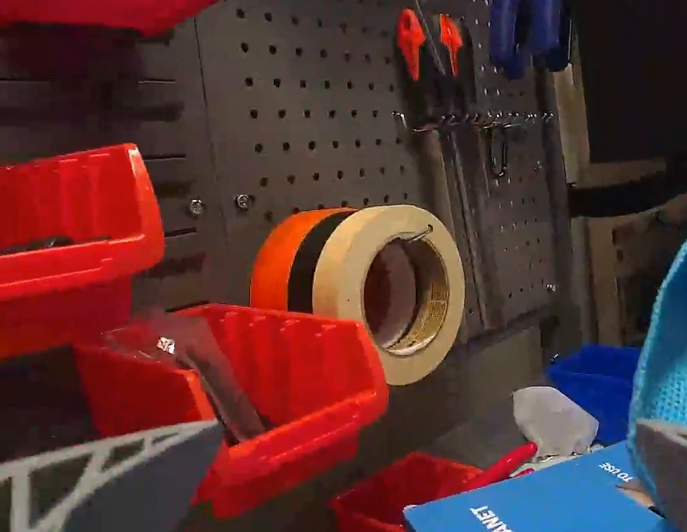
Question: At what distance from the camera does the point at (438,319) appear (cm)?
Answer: 43.2

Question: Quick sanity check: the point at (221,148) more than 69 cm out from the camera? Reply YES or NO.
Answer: NO

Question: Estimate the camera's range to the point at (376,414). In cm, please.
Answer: 32.8

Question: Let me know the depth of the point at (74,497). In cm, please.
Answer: 8.0

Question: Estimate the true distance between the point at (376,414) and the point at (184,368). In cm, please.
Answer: 10.1

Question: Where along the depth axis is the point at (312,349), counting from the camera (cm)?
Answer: 35.4

